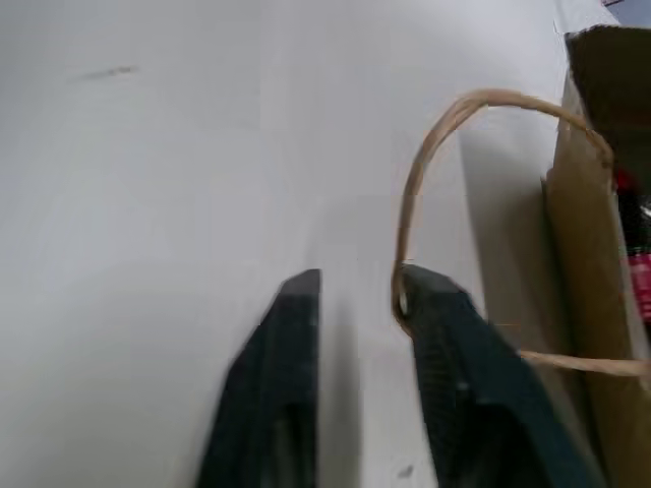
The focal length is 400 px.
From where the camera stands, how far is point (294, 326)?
71 millimetres

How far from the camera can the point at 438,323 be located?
0.071 meters

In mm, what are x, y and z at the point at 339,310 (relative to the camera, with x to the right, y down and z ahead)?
(6, 22, 132)

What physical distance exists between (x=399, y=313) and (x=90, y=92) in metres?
0.113

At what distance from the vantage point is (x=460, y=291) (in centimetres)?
8.0

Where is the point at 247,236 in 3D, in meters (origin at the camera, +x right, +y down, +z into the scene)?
(-0.023, -0.003, 0.129)

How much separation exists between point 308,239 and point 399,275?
1.87 inches

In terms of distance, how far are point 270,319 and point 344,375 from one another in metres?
0.057

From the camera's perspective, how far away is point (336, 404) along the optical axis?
0.383ft

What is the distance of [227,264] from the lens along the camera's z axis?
0.122m

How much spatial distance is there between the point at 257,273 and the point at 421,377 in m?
0.062

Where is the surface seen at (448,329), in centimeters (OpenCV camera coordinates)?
(2.2, 1.5, 6.9)

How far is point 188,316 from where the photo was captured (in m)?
0.110

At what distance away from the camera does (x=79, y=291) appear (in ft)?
0.329

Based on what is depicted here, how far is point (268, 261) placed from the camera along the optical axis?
0.423 ft

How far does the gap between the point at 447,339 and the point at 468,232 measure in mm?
127

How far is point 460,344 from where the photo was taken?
0.217 feet
